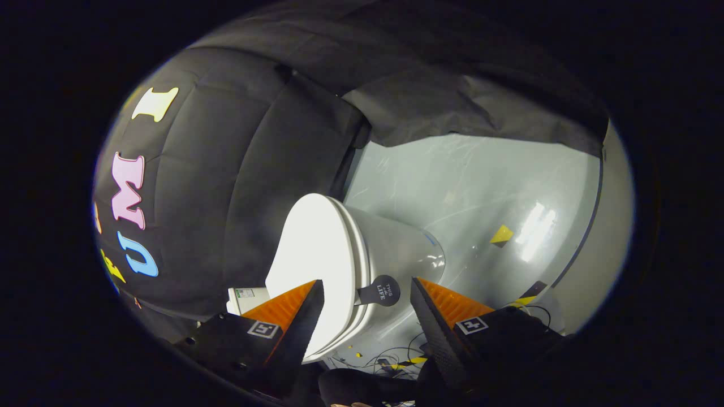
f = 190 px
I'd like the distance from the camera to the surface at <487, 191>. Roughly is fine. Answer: The surface at <487, 191> sits about 0.52 meters away.
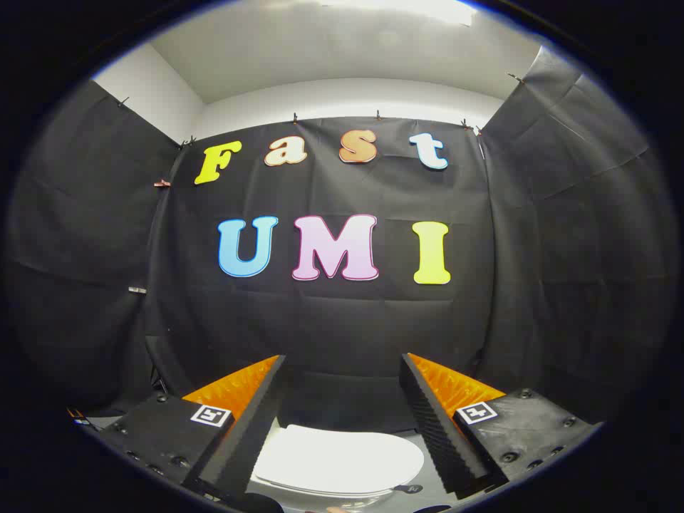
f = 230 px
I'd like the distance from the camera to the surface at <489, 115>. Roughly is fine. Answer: The surface at <489, 115> sits about 1.15 meters away.
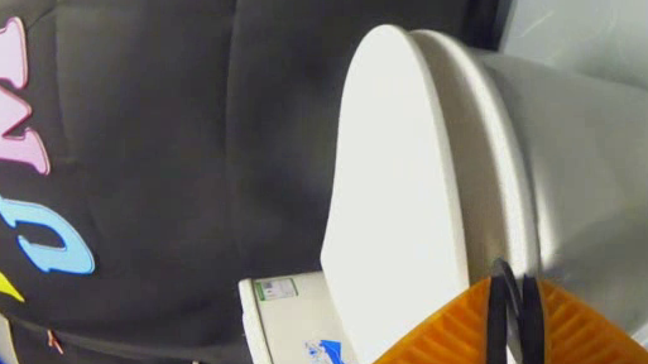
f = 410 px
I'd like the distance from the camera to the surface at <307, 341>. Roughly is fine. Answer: The surface at <307, 341> sits about 0.55 meters away.
